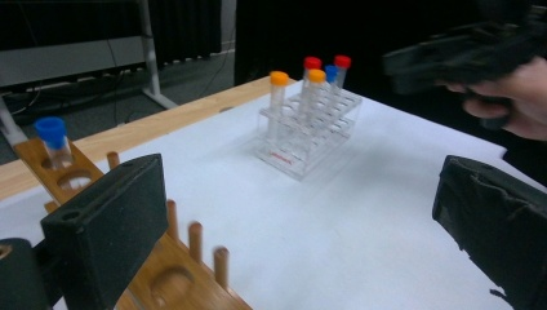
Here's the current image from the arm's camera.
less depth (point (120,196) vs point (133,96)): point (120,196)
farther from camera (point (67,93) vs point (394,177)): point (67,93)
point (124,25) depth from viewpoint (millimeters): 1852
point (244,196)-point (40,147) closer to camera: point (40,147)
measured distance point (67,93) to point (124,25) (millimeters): 575
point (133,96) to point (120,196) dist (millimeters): 1995
